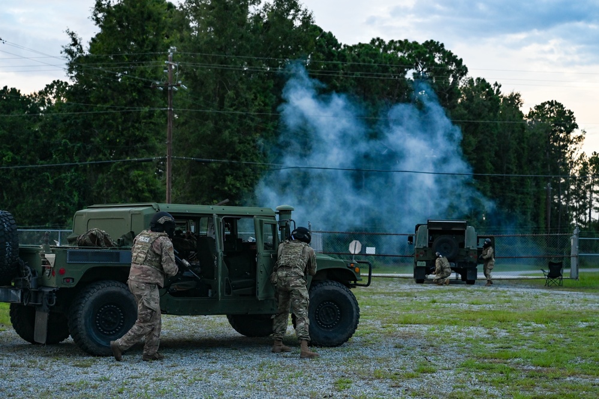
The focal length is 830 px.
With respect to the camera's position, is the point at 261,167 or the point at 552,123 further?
the point at 552,123

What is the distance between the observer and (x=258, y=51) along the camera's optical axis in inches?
2076

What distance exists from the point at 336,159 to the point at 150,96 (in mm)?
11834

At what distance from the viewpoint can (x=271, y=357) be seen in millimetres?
10703

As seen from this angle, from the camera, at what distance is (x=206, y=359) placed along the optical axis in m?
10.4

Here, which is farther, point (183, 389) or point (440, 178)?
point (440, 178)

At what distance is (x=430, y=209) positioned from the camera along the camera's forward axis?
172 feet

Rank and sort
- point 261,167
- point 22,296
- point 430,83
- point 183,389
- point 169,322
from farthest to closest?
1. point 430,83
2. point 261,167
3. point 169,322
4. point 22,296
5. point 183,389

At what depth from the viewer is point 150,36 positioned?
5134 cm

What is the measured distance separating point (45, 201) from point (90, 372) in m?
44.3

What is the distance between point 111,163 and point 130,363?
4097 cm

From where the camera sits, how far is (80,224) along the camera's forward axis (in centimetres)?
1214

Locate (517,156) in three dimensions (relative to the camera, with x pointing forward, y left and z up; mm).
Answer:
(70312, -18561, 3620)

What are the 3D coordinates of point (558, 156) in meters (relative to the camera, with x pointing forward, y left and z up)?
(77.25, -24.20, 4.03)

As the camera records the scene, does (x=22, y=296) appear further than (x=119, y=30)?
No

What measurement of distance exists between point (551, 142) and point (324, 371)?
72.6 m

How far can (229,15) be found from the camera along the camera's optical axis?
169ft

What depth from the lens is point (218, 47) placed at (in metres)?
50.7

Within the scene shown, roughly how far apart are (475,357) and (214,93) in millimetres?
42325

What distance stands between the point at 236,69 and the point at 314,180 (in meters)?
8.46

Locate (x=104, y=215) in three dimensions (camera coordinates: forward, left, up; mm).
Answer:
(11625, 2740, -228)

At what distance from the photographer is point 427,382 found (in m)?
8.70

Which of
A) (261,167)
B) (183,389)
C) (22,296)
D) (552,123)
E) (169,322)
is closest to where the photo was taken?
(183,389)
